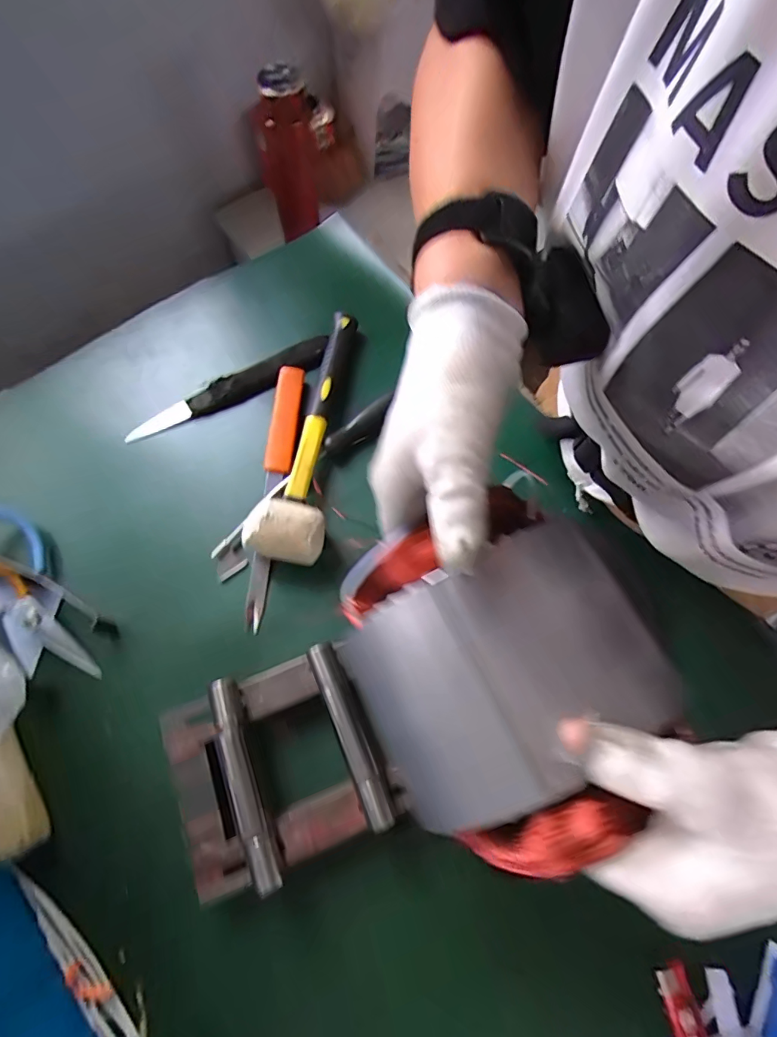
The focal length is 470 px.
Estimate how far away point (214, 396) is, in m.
0.497
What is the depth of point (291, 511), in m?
0.429
